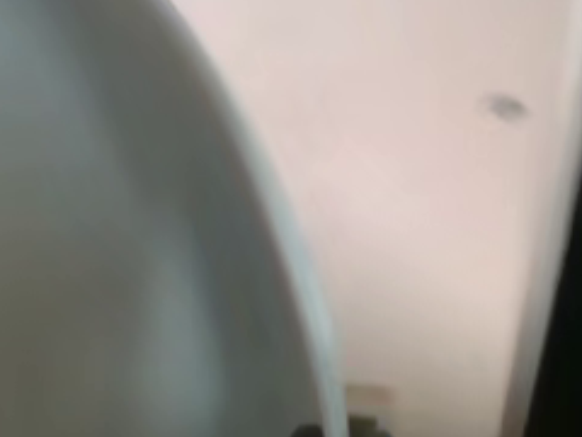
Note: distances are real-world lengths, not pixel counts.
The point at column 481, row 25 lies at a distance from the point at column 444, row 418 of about 425 mm.
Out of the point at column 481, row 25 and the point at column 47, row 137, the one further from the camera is the point at column 481, row 25.
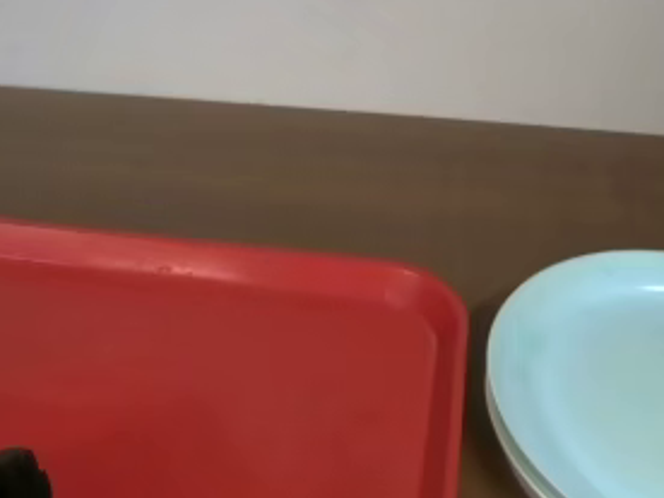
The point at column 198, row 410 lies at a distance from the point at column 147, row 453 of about 28 mm.
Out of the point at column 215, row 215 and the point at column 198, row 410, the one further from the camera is the point at column 215, row 215.
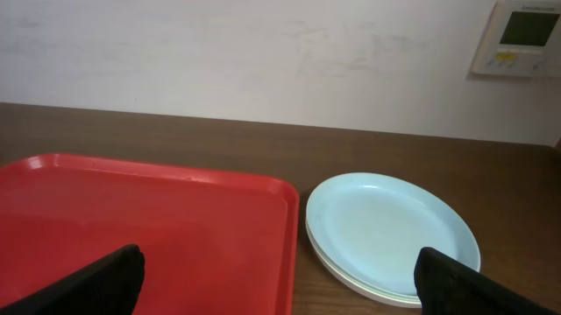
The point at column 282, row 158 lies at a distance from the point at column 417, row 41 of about 335 mm.
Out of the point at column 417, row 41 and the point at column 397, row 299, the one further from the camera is the point at column 417, row 41.
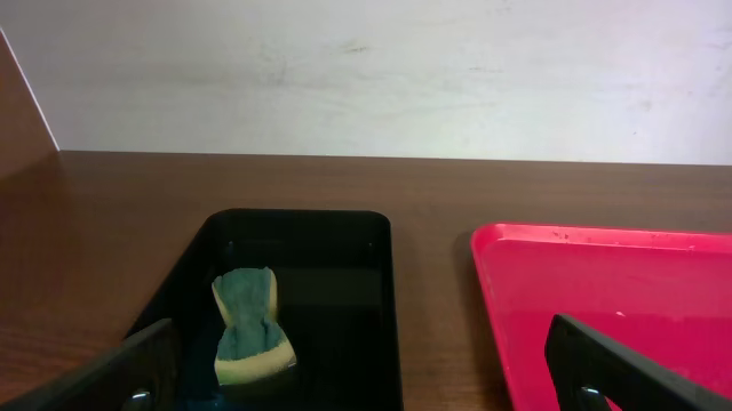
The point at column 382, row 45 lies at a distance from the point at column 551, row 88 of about 263 mm.
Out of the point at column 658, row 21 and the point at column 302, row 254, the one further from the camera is the point at column 658, row 21.
